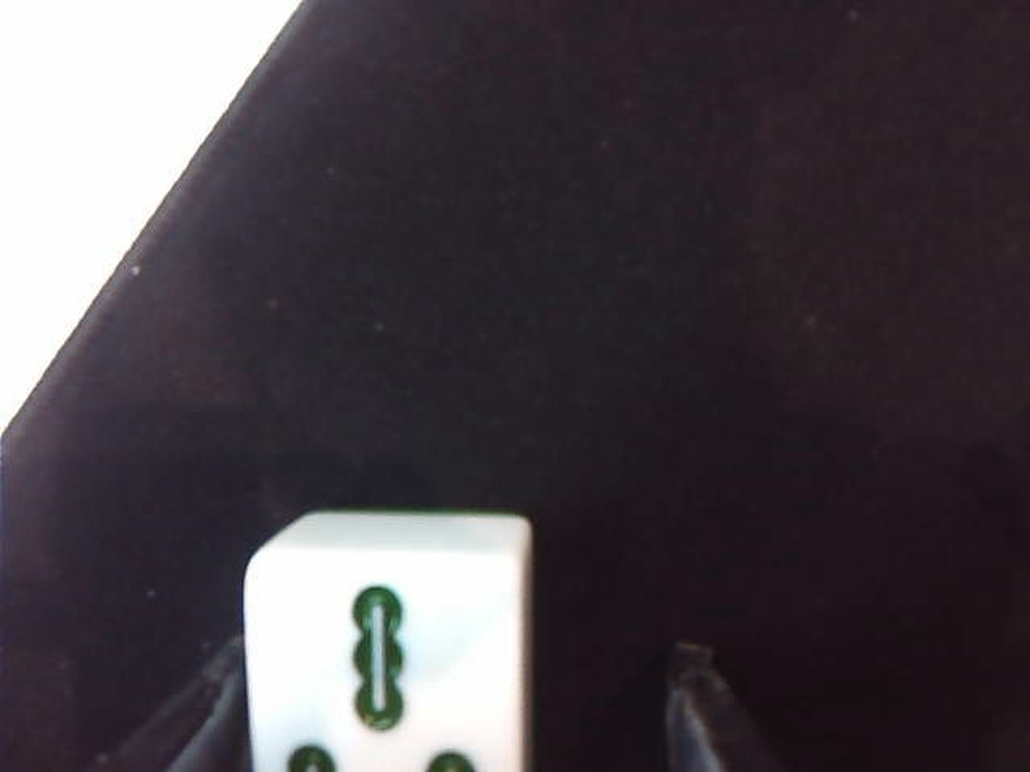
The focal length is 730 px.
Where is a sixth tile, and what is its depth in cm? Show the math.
Location: (388, 645)
Opposite edges: (247, 641), (530, 641)
Size in the image = 530 − 247 = 283 px
Physical size ≈ 3.4 cm
Depth = focal length × physical size / size in the image = 730 × 3.4 / 283 = 8.8 cm
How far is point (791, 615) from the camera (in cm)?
10.2
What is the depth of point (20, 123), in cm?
10.7
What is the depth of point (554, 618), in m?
0.105
